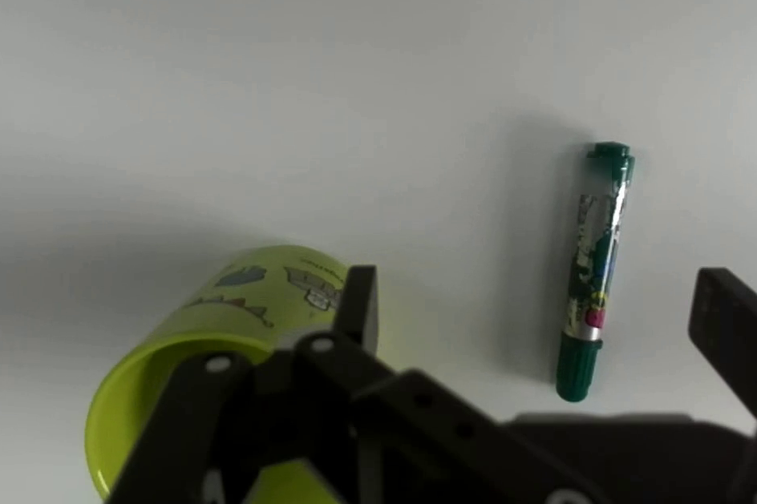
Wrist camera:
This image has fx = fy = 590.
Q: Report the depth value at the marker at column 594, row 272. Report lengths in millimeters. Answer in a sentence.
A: The marker at column 594, row 272 sits 255 mm from the camera.
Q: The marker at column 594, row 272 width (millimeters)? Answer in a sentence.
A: The marker at column 594, row 272 has a width of 18 mm.
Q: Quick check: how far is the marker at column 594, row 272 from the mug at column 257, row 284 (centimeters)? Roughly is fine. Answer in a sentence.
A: The distance from the marker at column 594, row 272 to the mug at column 257, row 284 is 14 cm.
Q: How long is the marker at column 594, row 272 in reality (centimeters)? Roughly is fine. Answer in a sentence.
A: From one end to the other, the marker at column 594, row 272 is roughly 12 cm.
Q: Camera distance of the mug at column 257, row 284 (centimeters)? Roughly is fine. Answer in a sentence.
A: The mug at column 257, row 284 lies at roughly 21 cm from the camera.
